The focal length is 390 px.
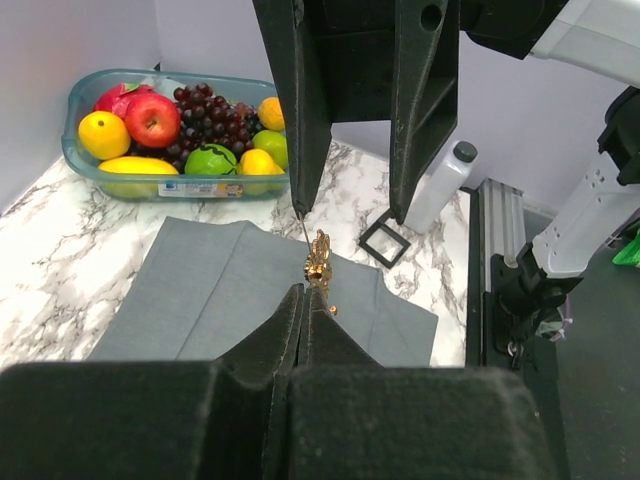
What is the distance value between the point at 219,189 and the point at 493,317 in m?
0.492

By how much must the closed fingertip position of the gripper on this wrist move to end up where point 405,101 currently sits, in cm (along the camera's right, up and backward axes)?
(4.0, 7.7, -1.1)

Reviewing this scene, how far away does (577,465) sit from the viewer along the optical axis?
1.797ft

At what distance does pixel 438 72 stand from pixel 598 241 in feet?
1.411

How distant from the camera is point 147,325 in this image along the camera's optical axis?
505 mm

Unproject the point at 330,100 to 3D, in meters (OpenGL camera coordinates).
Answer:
(0.004, 0.081, -0.218)

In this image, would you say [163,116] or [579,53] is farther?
[163,116]

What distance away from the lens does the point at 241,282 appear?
1.870ft

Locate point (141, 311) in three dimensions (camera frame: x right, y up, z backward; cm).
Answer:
(-23.9, -8.8, -51.3)

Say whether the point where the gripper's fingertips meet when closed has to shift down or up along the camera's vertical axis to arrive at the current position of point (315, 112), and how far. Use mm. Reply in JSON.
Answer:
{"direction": "up", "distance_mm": 83}

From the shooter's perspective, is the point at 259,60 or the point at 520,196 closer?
the point at 259,60

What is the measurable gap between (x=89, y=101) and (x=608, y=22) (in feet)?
2.195

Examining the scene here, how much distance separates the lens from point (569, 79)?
665 mm

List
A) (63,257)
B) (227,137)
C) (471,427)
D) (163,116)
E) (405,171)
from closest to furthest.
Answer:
(471,427)
(405,171)
(63,257)
(163,116)
(227,137)

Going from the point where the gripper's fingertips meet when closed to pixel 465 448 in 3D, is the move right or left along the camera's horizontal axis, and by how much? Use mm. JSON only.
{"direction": "right", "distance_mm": 17}

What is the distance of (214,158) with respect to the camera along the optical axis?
23.27 inches

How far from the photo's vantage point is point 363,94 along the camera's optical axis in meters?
0.213

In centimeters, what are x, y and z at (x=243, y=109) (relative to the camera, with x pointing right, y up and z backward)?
(-14.6, 25.0, -72.1)

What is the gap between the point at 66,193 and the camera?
58.5 centimetres

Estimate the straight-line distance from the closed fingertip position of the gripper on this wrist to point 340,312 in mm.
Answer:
446

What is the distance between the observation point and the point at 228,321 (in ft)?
1.757

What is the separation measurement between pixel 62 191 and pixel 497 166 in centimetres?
80.9

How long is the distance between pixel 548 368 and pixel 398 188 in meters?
0.613

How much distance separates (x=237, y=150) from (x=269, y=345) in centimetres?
59.4

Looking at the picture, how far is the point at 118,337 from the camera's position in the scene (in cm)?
48.8

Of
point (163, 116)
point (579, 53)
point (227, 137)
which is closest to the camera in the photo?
point (579, 53)
